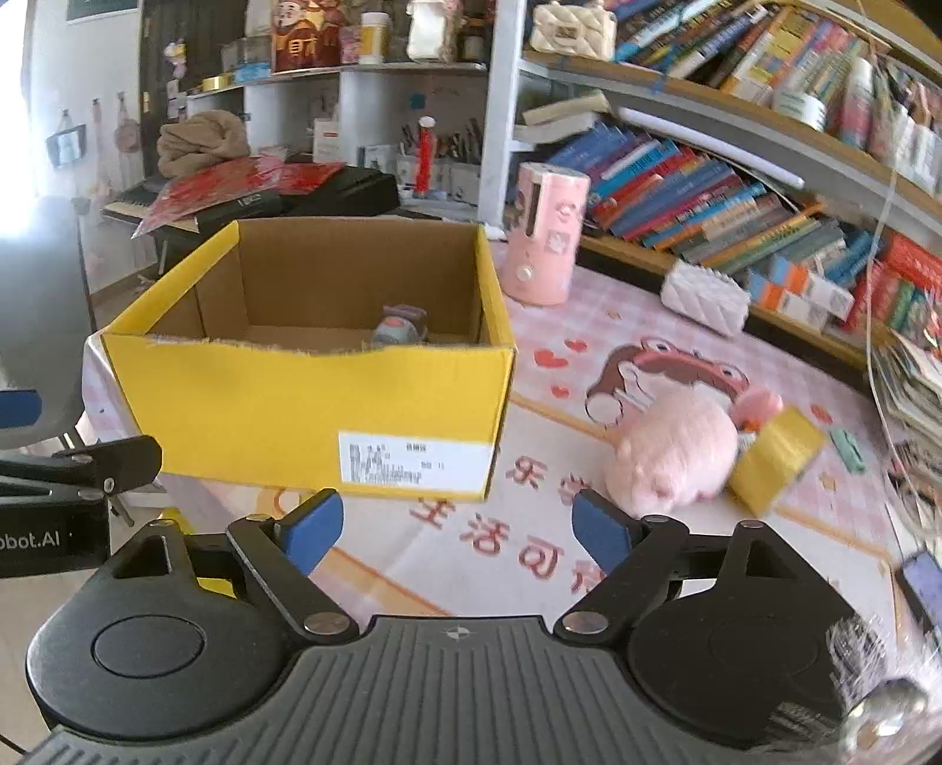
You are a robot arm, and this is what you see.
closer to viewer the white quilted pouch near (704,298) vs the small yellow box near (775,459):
the small yellow box
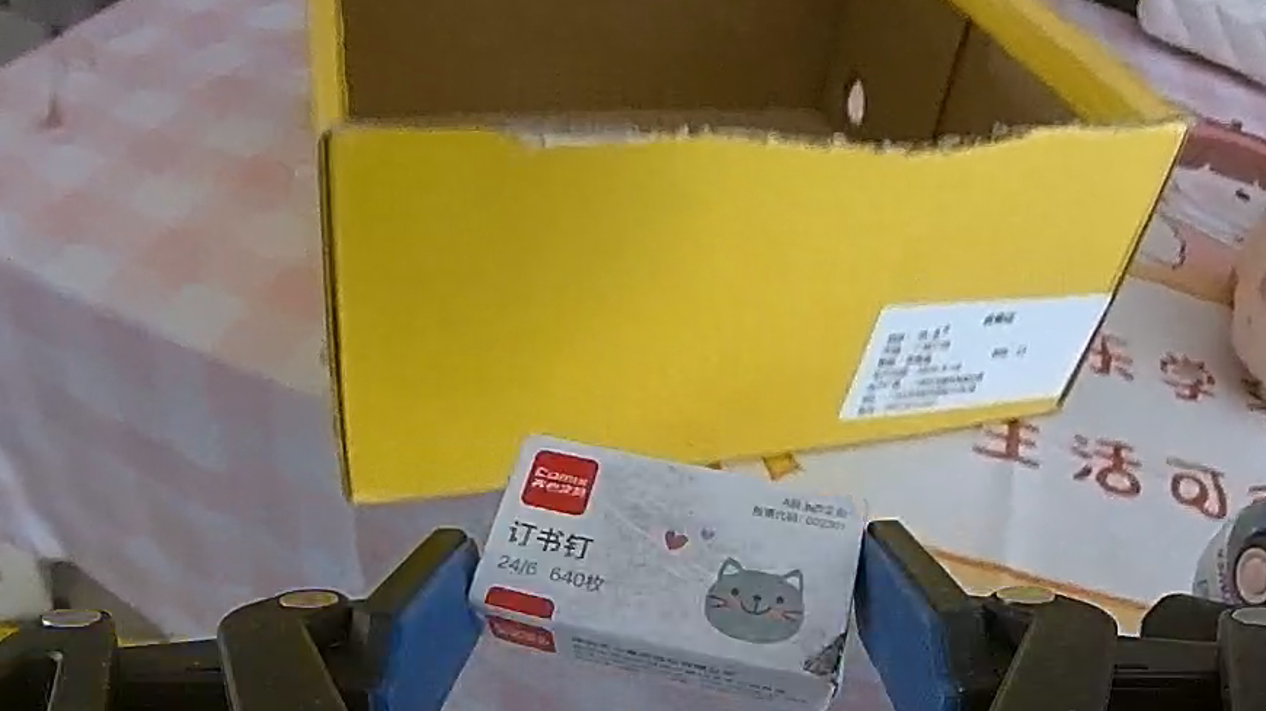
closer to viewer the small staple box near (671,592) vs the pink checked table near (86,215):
the small staple box
